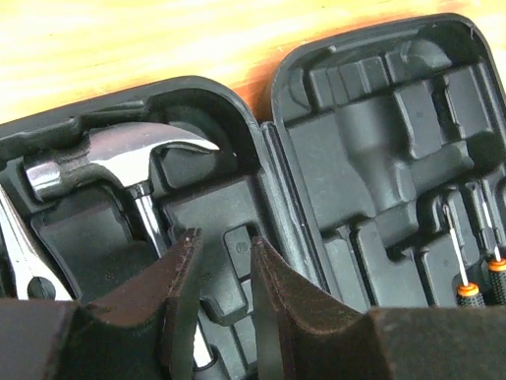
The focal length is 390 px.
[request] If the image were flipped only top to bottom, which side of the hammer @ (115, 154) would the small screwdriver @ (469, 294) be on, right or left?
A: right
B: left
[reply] A
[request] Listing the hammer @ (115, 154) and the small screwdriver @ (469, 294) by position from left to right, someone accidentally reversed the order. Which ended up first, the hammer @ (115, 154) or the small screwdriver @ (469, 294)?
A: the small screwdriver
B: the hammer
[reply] A
